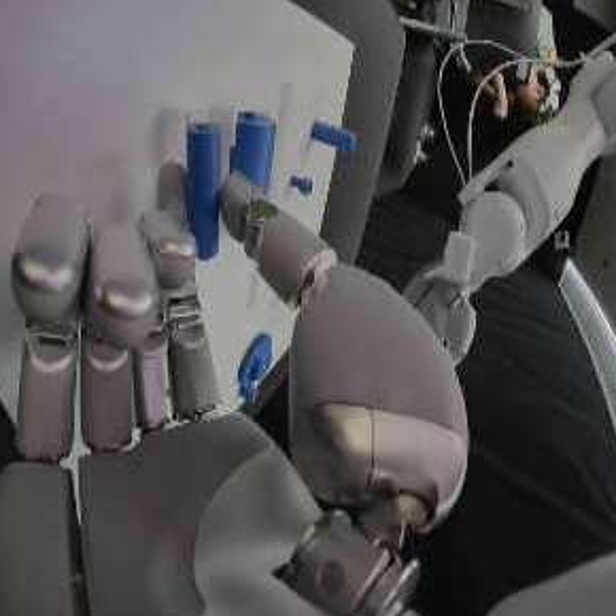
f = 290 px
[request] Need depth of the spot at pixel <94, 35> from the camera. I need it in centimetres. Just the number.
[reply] 6.6
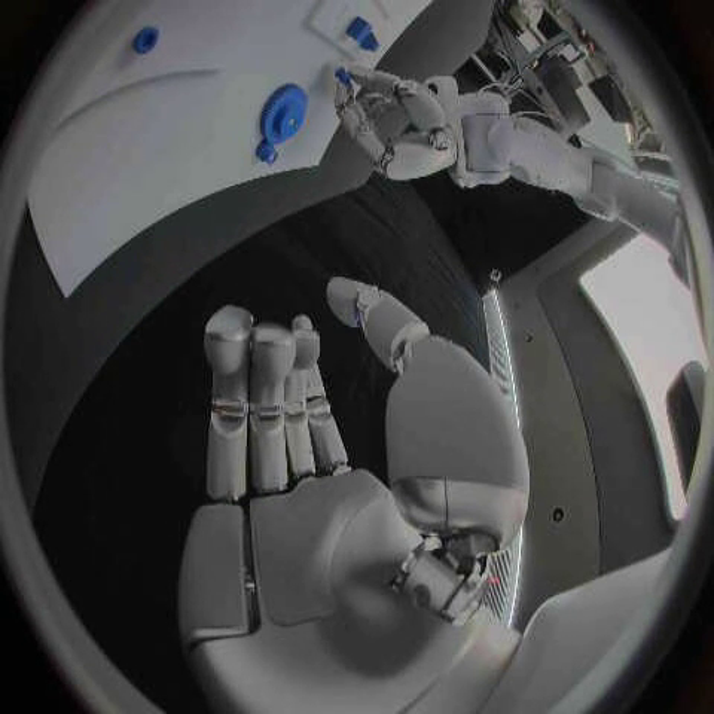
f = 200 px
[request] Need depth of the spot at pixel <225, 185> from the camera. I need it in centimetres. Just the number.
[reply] 17.5
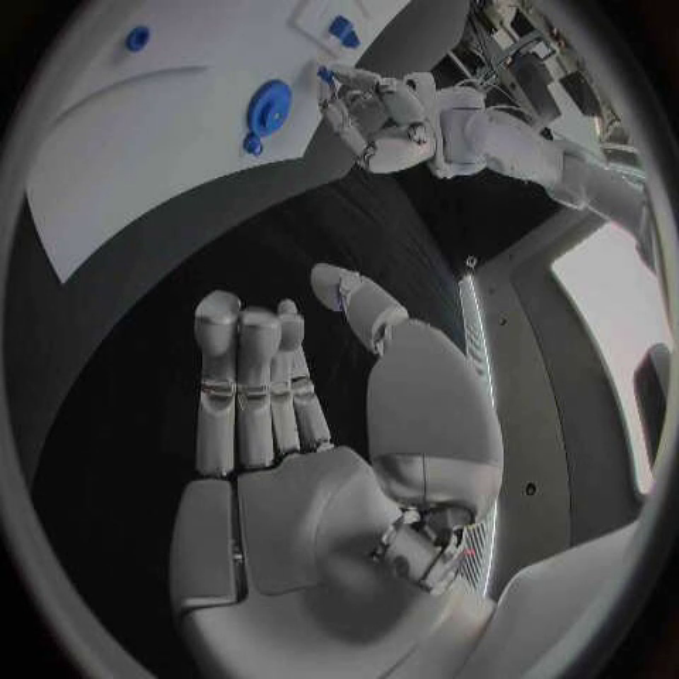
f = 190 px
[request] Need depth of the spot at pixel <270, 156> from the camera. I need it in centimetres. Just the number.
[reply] 24.3
